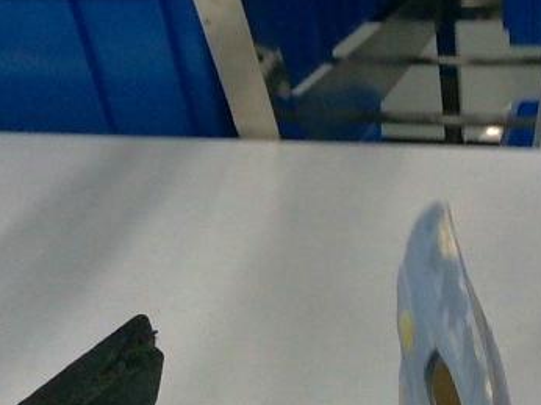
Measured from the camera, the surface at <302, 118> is 55.6 cm away.
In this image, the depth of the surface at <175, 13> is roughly 55.8 cm.
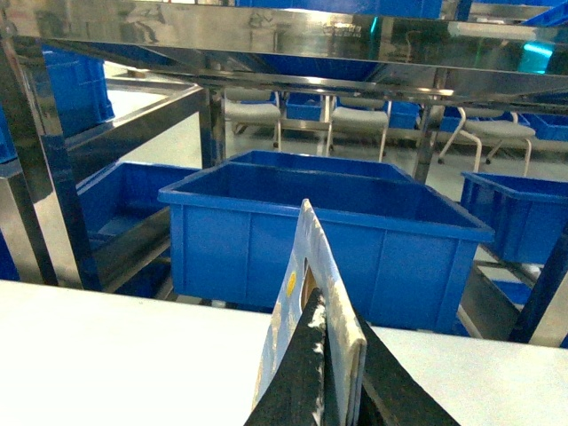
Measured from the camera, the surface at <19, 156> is 42.0 cm away.
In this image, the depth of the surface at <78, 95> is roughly 65.0 cm.
